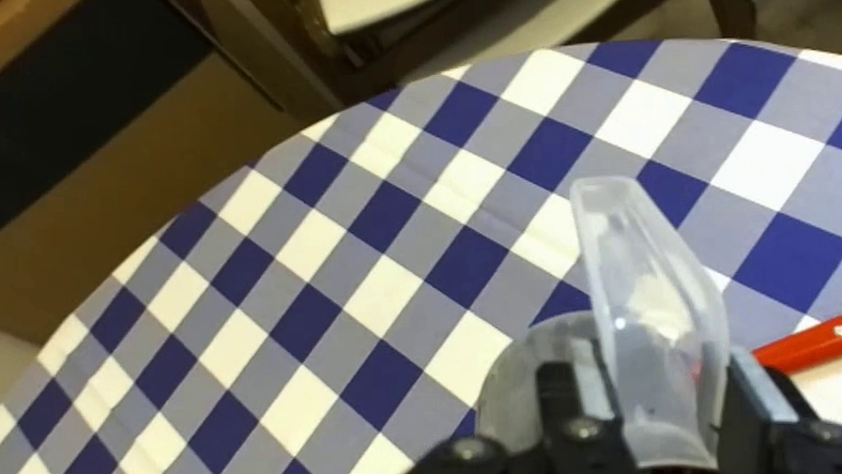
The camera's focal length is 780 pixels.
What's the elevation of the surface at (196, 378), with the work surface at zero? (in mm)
0
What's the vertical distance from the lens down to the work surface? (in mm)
377
